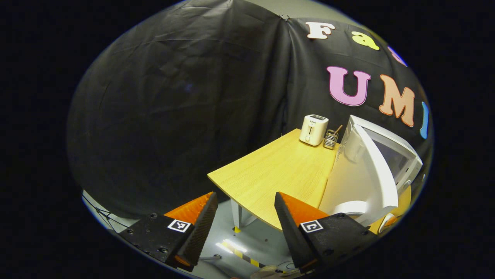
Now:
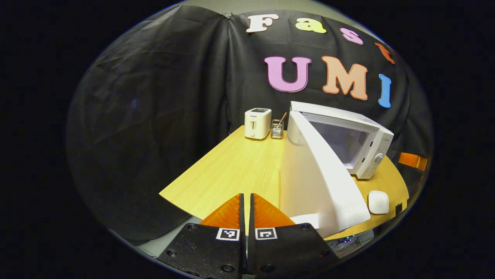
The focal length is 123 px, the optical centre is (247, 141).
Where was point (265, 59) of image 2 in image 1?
[328, 68]
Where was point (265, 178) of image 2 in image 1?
[313, 181]
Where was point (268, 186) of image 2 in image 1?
[315, 189]
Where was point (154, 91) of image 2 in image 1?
[222, 78]
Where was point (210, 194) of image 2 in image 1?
[260, 185]
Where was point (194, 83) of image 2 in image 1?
[260, 79]
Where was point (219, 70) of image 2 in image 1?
[283, 71]
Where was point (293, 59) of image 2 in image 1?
[354, 72]
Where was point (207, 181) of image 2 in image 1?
[260, 173]
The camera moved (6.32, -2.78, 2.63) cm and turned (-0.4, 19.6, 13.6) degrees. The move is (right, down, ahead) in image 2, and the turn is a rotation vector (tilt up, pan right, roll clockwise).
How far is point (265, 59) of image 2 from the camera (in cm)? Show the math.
Same point in image 1: (328, 68)
Lens distortion: too large to triangulate
Depth ≈ 68.5 cm
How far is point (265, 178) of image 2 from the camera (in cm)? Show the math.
Same point in image 1: (313, 181)
Lens distortion: too large to triangulate
Depth ≈ 40.1 cm
